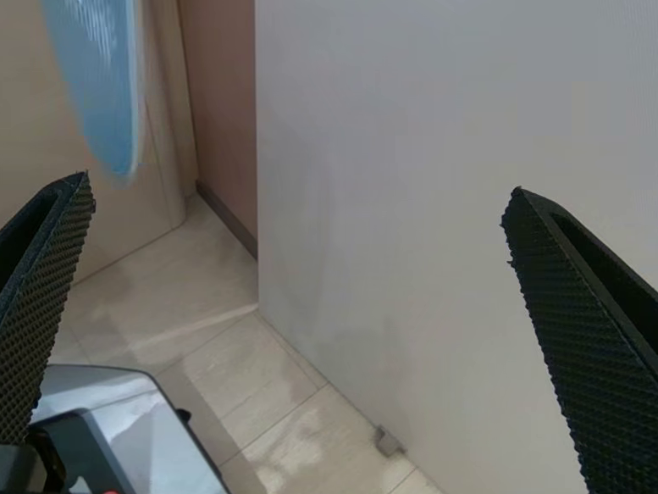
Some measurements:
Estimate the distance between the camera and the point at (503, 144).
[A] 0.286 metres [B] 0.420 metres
B
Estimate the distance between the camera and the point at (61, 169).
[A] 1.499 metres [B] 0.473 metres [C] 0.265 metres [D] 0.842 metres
D
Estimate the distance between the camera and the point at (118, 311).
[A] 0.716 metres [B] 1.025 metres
B
